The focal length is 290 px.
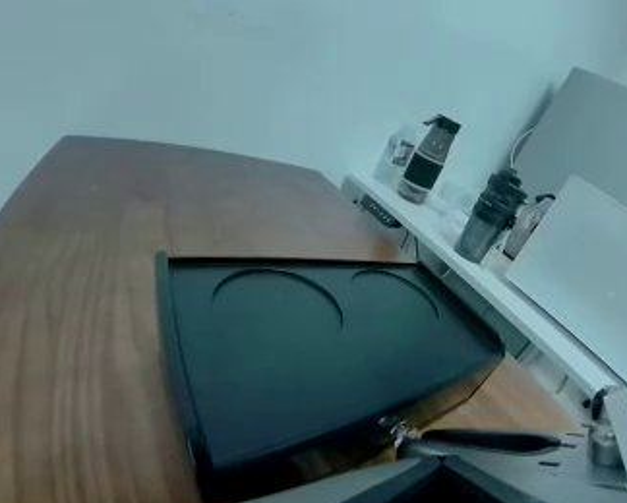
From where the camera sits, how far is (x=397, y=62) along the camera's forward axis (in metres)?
0.723

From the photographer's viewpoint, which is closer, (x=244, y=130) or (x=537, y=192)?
(x=244, y=130)

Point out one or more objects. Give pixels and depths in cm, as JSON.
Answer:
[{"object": "box", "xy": [302, 345], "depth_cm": 16.9}, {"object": "knob", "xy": [393, 432], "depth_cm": 16.1}]

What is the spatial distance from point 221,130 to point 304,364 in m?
0.665

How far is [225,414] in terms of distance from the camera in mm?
121

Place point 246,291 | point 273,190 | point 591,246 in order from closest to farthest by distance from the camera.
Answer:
1. point 246,291
2. point 591,246
3. point 273,190

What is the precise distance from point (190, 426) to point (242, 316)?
0.258ft

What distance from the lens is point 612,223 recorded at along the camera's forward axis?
12.46 inches

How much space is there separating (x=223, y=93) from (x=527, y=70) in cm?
97.8

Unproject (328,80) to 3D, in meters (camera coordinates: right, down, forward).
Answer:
(0.011, -0.412, 0.707)

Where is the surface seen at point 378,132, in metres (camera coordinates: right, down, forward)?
(0.164, -0.343, 0.828)

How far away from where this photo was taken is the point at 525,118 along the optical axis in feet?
3.085

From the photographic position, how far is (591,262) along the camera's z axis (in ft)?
1.130

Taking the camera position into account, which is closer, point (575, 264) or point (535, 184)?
point (575, 264)

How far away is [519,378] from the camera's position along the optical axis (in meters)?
0.286

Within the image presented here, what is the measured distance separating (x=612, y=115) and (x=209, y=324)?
3.970ft

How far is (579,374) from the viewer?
0.953 ft

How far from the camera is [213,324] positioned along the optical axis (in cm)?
16.6
